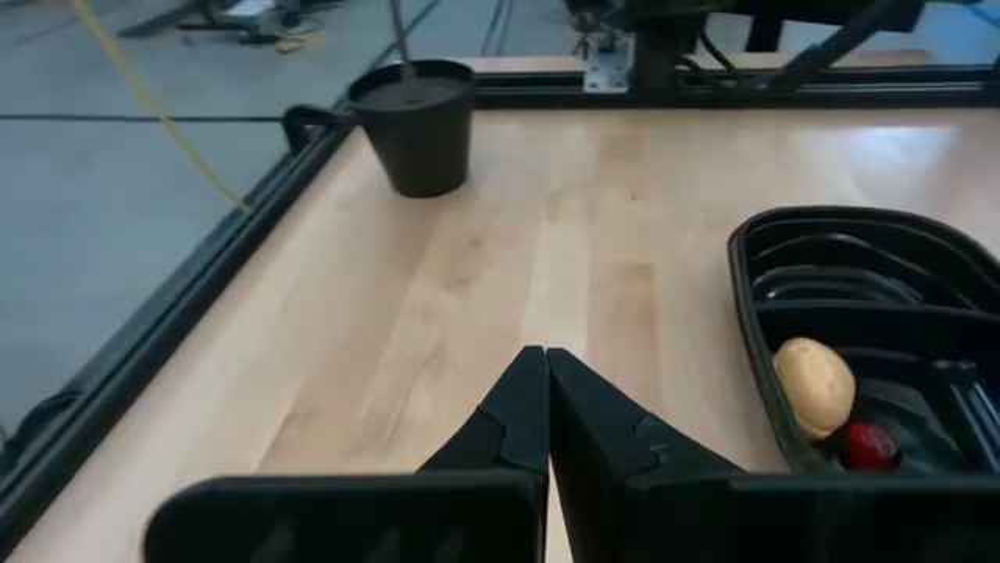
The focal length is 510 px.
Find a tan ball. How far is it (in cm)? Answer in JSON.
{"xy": [814, 372], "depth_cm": 27.1}
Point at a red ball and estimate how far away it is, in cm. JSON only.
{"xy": [872, 452], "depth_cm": 25.3}
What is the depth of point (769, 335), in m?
0.313
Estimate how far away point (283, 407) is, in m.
0.328
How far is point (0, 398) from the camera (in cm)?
145.8
